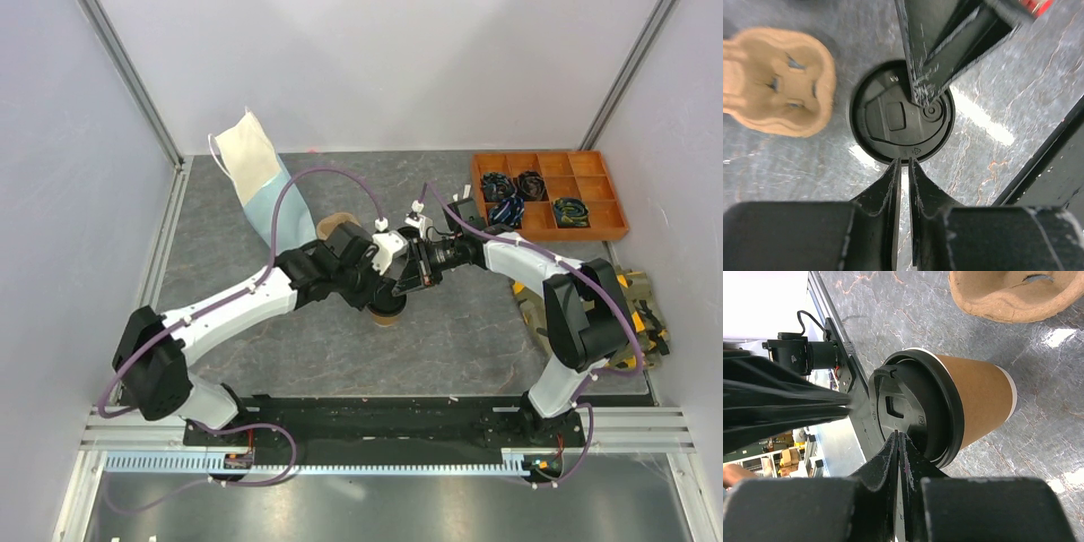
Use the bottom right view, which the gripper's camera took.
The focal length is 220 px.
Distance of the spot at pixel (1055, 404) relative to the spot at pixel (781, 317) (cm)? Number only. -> 81.0
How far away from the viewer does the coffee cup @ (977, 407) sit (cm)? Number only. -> 14.0
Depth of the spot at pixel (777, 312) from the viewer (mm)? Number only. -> 699
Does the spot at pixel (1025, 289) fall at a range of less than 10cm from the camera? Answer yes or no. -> no
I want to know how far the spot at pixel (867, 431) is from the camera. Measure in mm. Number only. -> 458
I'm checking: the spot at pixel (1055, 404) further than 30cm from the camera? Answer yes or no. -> no
